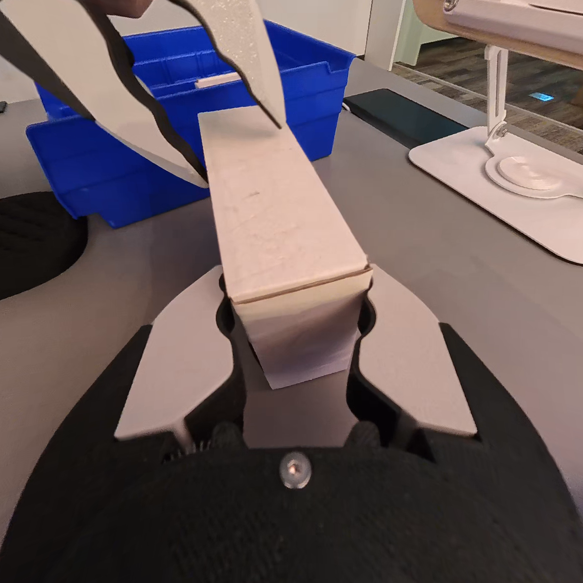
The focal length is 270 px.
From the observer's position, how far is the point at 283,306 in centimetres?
10.1

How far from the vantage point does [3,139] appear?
15.22 inches

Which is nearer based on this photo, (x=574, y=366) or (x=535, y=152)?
(x=574, y=366)

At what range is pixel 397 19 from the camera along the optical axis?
93.29 inches

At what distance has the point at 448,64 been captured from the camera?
279.8 centimetres

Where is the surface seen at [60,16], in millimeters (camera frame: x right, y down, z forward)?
(-87, -103, 100)

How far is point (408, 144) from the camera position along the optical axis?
1.154 feet

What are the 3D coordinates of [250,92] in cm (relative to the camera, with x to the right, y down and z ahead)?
(-1.9, -9.7, 12.8)

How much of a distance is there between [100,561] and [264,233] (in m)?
0.092

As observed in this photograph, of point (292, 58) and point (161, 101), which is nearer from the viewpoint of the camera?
point (161, 101)

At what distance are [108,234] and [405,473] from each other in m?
0.307

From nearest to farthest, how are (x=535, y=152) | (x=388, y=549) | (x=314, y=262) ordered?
(x=388, y=549), (x=314, y=262), (x=535, y=152)

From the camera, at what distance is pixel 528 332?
0.193 m

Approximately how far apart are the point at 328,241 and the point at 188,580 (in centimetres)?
9.1

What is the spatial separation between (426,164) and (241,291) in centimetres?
32.4

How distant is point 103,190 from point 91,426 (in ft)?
0.778

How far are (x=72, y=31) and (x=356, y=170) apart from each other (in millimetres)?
274

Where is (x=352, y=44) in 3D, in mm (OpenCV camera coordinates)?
(645, -2593, 2713)

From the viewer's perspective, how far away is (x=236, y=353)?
8.2cm

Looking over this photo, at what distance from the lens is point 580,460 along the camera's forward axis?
0.149 m

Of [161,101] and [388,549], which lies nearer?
[388,549]

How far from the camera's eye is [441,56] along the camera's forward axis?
2976 millimetres

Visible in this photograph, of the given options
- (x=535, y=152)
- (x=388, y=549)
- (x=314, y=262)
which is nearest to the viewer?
(x=388, y=549)
